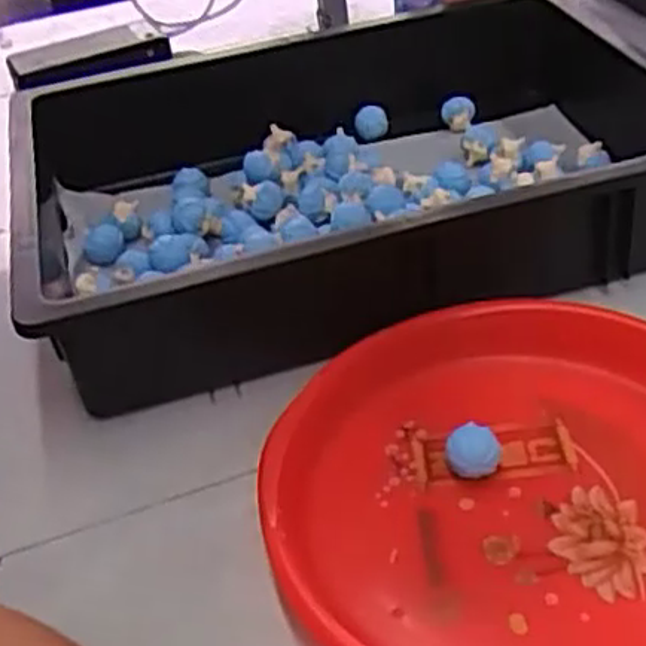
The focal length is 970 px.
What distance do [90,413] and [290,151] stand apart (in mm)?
274

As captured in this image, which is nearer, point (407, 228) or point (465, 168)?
point (407, 228)

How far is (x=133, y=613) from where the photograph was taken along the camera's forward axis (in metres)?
0.485

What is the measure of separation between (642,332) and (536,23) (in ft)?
1.076

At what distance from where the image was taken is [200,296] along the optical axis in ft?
1.733

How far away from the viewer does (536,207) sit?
555 mm

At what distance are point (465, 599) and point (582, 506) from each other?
7.9 centimetres

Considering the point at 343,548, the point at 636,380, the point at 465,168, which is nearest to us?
the point at 343,548

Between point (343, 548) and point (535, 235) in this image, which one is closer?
point (343, 548)

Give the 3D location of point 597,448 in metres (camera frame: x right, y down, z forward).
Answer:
(0.147, 0.067, 0.520)

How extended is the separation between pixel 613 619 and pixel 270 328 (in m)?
0.241

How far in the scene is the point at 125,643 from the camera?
18.72 inches

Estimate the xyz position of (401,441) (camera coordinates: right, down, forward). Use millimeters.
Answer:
(43, 64, 533)

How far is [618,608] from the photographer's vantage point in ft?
1.437

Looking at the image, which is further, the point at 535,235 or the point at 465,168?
the point at 465,168

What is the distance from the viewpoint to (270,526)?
0.463 metres

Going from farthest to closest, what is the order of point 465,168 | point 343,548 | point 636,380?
1. point 465,168
2. point 636,380
3. point 343,548

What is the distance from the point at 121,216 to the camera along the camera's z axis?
698 millimetres

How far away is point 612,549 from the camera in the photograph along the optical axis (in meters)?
0.463

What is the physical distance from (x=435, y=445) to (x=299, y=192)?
24.2 cm

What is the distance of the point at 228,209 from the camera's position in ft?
2.265

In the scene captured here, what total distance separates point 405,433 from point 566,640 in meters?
0.146

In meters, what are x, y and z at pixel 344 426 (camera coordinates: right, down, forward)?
(0.012, 0.056, 0.533)
